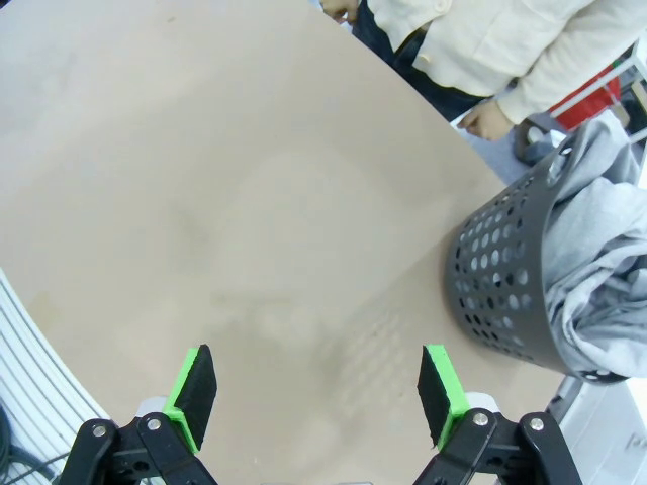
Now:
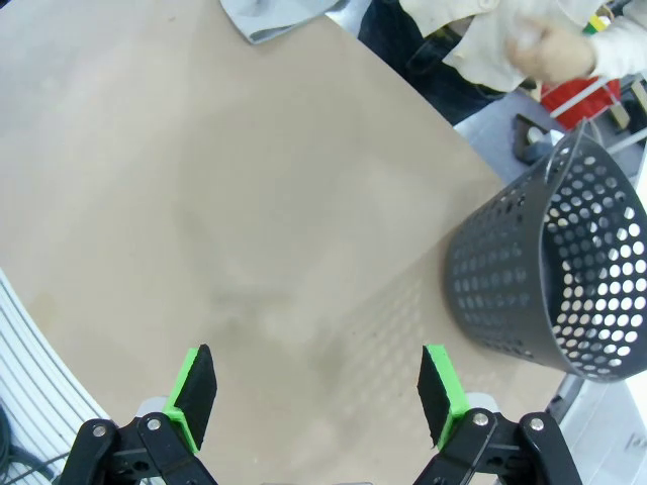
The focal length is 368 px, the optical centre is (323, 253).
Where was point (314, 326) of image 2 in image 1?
[315, 327]
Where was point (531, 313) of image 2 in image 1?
[532, 314]
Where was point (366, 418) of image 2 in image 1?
[366, 419]
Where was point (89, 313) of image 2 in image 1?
[89, 313]
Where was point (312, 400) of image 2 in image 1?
[313, 400]
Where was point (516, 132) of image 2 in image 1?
[516, 132]
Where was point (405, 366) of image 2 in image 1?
[406, 366]
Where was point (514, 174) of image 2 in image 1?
[514, 174]
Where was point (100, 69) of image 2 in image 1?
[100, 68]
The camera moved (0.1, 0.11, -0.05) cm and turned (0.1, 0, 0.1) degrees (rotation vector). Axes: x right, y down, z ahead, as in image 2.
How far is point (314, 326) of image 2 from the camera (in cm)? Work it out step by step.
Same point in image 1: (315, 327)
Lens distortion: small
With the camera's turn undone = (315, 327) rotated by (-0.1, 0, -0.1) degrees = (315, 328)
Disparity in y = 328 − 326 = 2 px, too small to triangulate
Depth by eye ≈ 39.7 cm
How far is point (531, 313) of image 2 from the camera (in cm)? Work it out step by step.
Same point in image 1: (532, 314)
Lens distortion: too large to triangulate
Depth by eye ≈ 27.2 cm
